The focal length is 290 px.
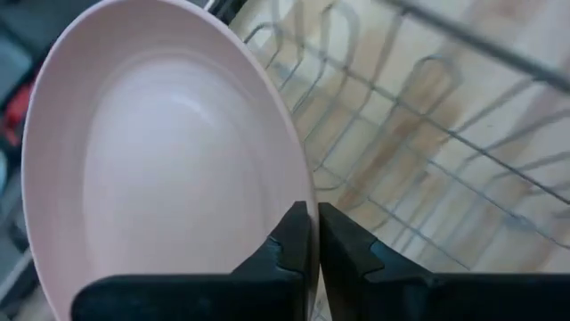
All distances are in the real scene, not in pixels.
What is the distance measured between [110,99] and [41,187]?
0.072 meters

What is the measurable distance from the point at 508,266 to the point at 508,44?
0.214m

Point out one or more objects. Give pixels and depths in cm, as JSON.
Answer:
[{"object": "pink plate", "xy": [170, 169], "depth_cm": 15.1}]

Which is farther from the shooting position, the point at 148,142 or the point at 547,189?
the point at 547,189

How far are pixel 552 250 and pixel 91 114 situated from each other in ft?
1.243

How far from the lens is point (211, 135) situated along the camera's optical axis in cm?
14.0

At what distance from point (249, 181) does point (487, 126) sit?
0.854ft

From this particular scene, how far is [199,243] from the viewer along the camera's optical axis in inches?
5.83

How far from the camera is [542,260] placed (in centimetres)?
25.7

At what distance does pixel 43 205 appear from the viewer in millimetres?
173

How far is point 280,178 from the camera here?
123mm

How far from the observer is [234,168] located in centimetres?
13.8

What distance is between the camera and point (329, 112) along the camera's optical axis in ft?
1.018

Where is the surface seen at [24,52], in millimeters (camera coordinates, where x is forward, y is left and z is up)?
(1438, 1325, 559)

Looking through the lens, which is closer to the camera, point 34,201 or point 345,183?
point 34,201

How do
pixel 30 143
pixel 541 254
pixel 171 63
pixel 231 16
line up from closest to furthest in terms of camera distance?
pixel 171 63
pixel 30 143
pixel 541 254
pixel 231 16

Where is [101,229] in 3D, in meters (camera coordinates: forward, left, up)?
(0.174, 0.113, -0.040)

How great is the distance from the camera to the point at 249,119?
0.127 metres
